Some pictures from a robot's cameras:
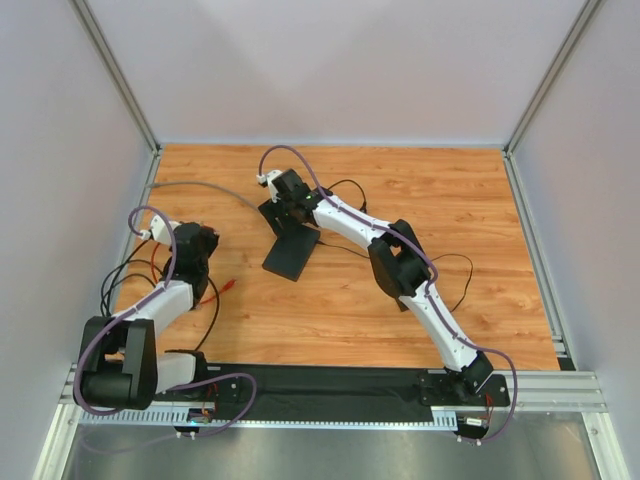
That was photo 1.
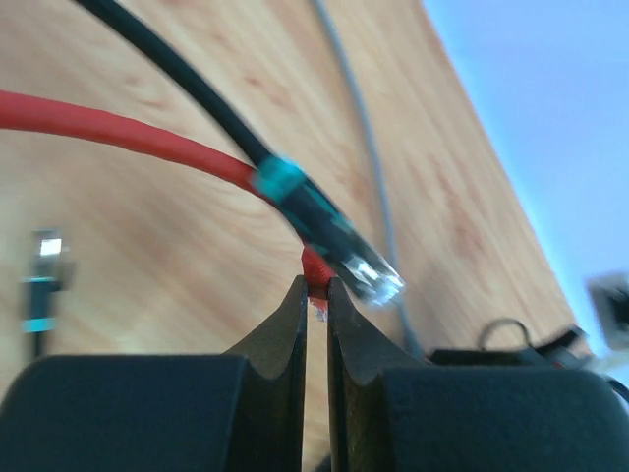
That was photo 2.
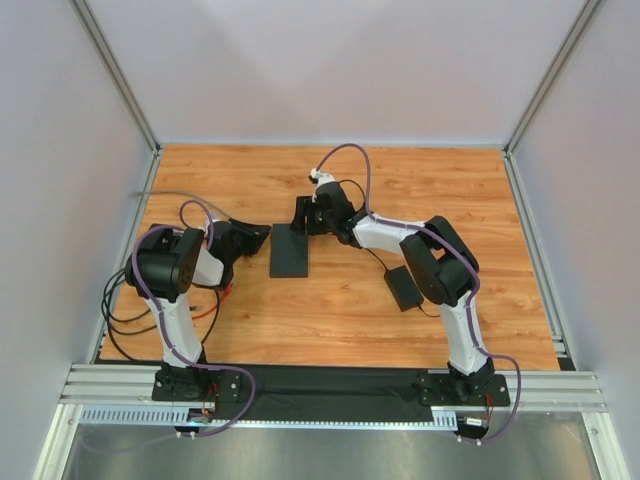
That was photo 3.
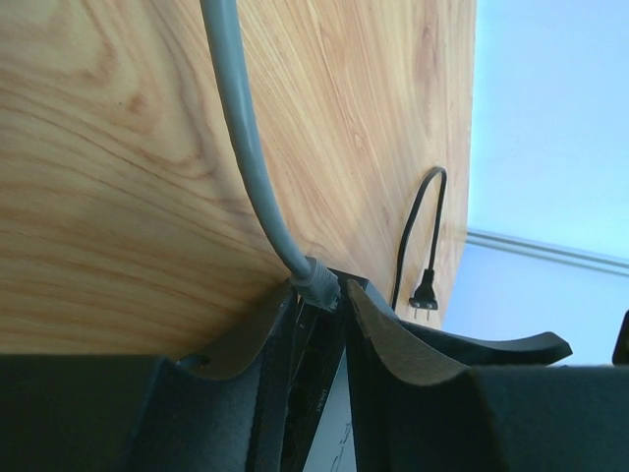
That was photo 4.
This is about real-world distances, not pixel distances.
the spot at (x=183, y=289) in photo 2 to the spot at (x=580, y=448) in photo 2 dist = 20.4 cm.
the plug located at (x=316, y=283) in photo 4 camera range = 13.7 cm.
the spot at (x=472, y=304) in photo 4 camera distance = 85.4 cm.
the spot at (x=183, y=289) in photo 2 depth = 21.0 cm.
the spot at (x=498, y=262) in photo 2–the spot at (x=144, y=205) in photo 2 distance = 40.8 cm.
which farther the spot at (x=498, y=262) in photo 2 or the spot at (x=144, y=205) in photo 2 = The spot at (x=498, y=262) in photo 2.
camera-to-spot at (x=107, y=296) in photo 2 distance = 18.5 cm.
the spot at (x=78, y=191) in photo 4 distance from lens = 6.9 cm.
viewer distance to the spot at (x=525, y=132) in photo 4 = 51.5 cm.
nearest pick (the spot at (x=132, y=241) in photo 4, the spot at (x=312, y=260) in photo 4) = The spot at (x=132, y=241) in photo 4.
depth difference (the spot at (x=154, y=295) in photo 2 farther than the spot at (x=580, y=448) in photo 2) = 17.0 cm.
